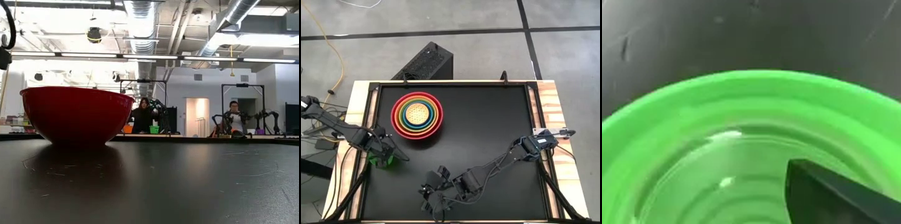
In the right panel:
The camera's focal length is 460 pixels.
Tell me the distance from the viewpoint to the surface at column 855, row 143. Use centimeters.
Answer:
It's about 15.1 cm away.
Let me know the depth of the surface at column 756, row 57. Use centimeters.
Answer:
Close to 15.3 cm.
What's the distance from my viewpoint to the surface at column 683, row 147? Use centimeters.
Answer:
Approximately 14.1 cm.
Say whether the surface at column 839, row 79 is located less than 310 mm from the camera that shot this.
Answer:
yes
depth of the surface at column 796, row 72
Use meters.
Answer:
0.144 m or so.
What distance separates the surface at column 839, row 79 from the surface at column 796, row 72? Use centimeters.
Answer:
~2.2 cm
